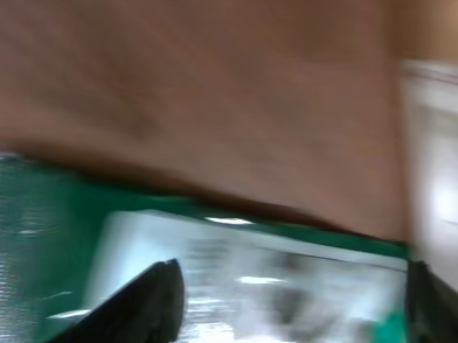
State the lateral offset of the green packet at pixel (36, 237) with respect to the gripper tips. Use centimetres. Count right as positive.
-7.6
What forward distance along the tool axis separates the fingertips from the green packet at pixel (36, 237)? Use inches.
0.8
